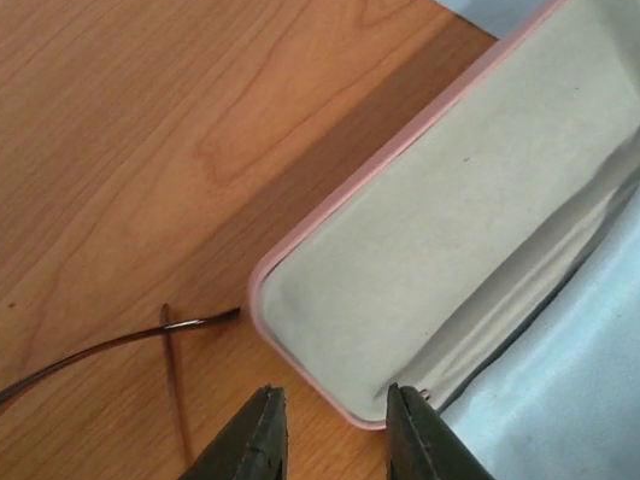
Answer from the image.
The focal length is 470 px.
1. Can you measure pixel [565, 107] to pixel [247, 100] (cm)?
roughly 12.3 cm
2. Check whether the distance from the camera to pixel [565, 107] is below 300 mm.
Yep
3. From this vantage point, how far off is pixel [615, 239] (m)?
Looks like 0.149 m.
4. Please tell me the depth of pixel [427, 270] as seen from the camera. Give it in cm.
The camera is 15.8 cm from pixel [427, 270].
